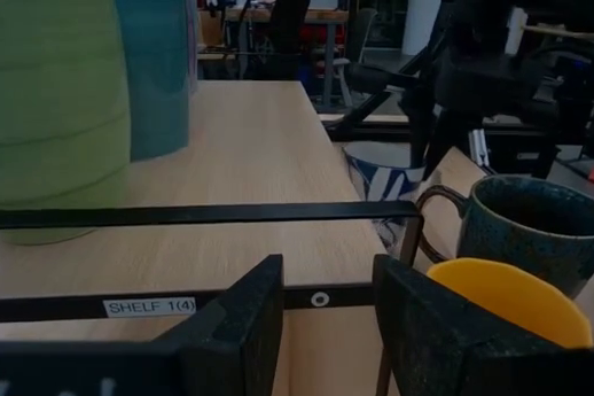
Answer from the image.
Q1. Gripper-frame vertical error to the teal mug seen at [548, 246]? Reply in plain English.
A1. For the arm to point straight at the teal mug seen at [548, 246], its up/down shift in the gripper's own frame is 53 mm down.

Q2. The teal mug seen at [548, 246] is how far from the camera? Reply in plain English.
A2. Measured from the camera, the teal mug seen at [548, 246] is 249 mm away.

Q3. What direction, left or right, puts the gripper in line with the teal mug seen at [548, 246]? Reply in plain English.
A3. The teal mug seen at [548, 246] lies to the gripper's right.

